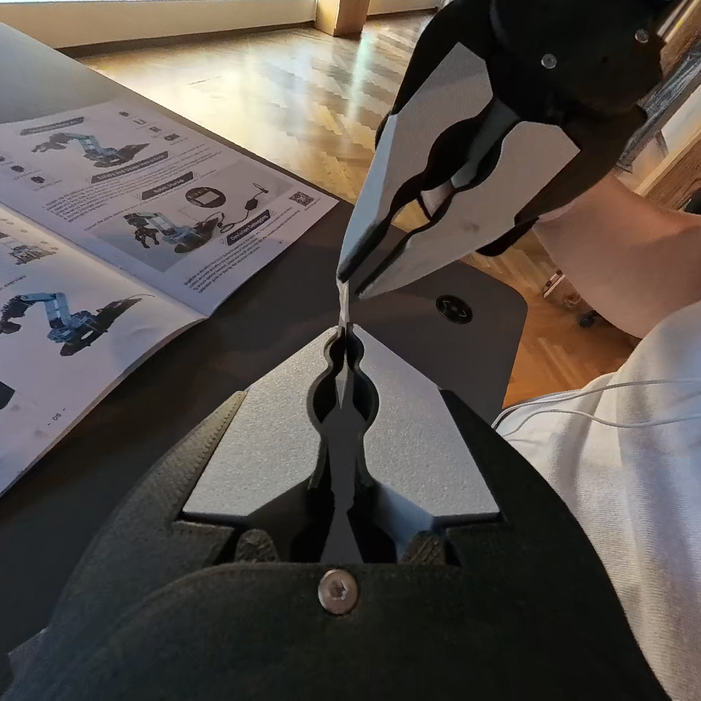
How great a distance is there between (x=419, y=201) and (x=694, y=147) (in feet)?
6.936

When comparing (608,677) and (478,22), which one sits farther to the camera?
(478,22)

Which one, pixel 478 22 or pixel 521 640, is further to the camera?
pixel 478 22

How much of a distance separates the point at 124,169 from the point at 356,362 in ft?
1.103

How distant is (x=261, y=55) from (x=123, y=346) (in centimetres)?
485.2

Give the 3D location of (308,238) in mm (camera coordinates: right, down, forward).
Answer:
(-40, -106, 319)

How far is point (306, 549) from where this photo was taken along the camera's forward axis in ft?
0.550

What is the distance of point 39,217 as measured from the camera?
254mm

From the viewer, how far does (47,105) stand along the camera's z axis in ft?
1.144

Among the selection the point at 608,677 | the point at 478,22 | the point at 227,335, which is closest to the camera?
the point at 608,677

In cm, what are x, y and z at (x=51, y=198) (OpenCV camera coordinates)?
(-24.0, -12.1, 26.8)

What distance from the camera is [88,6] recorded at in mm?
2634

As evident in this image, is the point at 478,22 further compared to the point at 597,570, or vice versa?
the point at 478,22

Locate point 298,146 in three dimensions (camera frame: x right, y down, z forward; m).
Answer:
(-0.428, -1.630, 2.710)

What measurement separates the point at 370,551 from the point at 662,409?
15.5 cm

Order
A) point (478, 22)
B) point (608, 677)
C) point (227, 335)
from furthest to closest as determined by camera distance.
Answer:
point (227, 335) → point (478, 22) → point (608, 677)

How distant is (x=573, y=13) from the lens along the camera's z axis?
0.441 feet

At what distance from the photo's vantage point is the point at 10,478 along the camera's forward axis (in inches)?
6.03

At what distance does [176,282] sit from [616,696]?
0.915 ft

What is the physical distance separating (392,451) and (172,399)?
6.61 inches

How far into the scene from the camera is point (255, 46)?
3873 millimetres

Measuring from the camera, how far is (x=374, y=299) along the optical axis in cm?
29.0

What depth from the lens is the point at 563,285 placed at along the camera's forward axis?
80.60 inches
